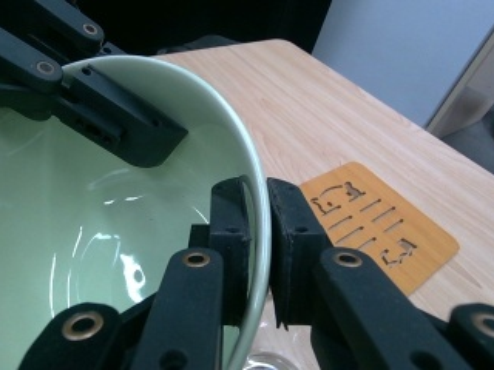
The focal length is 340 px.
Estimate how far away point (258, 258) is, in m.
0.08
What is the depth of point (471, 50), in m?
1.24
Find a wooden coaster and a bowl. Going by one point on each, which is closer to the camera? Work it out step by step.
Wooden coaster: at (371, 222), depth ~ 33.1 cm
Bowl: at (43, 227), depth ~ 16.5 cm
Compare the depths: 16.5 < 33.1
Closer: bowl
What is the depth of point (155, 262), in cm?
16.6
